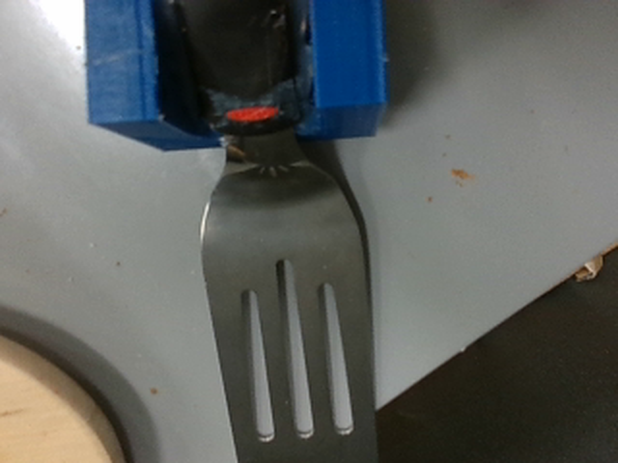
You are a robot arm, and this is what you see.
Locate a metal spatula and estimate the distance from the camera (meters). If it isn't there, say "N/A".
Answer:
(290,309), 0.161 m
